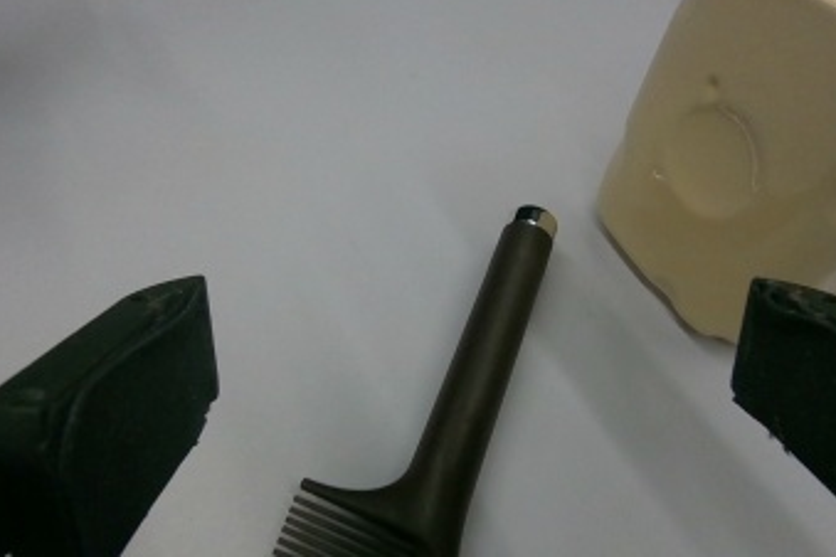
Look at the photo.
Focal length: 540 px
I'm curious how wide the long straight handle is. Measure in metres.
approximately 0.017 metres
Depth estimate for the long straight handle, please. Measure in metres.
approximately 0.149 metres
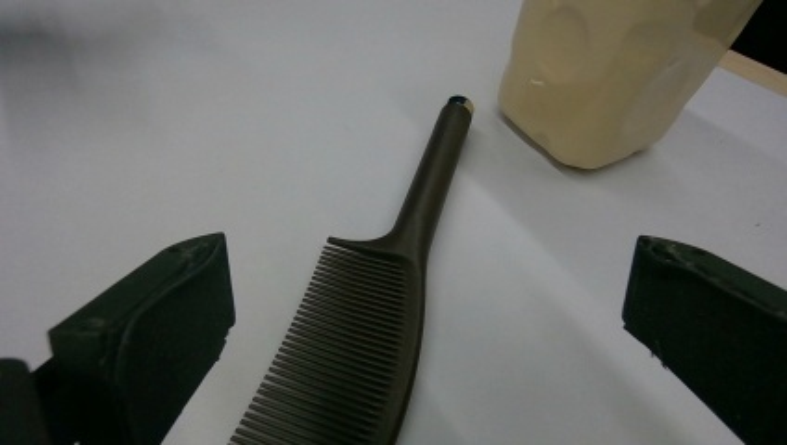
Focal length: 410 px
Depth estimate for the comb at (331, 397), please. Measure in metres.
approximately 0.137 metres
